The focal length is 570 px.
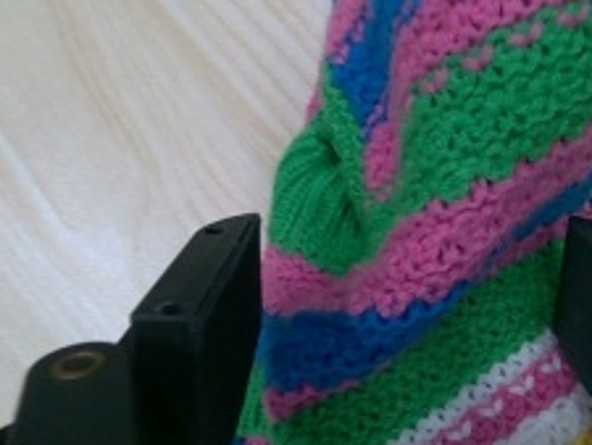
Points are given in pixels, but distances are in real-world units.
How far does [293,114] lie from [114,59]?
5.7 centimetres

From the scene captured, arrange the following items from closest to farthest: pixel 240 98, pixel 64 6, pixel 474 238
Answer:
pixel 474 238, pixel 240 98, pixel 64 6

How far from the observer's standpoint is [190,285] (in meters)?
0.077

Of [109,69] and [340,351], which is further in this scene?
[109,69]

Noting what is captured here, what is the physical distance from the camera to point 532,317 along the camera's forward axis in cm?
9.0

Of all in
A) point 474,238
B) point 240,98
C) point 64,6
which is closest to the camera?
point 474,238

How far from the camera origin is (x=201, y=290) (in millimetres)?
76

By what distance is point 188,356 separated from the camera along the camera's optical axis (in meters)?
0.069

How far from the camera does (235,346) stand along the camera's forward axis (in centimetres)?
8.5

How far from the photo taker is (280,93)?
0.503 ft

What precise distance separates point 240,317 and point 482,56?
53 millimetres

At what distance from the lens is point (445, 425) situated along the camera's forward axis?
0.279 feet

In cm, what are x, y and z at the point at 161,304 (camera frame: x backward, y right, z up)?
(-7.3, -1.6, -1.0)

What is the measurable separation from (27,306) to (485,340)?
126 mm

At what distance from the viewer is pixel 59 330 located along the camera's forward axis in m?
0.158

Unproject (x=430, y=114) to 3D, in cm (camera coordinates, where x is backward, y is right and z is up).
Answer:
(-9.3, 2.2, 1.8)

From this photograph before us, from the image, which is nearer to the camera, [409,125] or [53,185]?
[409,125]

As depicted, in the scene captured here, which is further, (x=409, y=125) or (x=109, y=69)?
(x=109, y=69)

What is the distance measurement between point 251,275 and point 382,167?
1.08 inches

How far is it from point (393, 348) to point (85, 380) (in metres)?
0.043

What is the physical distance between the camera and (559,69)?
72 mm

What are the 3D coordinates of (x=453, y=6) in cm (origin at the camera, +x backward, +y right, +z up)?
(-8.5, 2.4, 3.3)
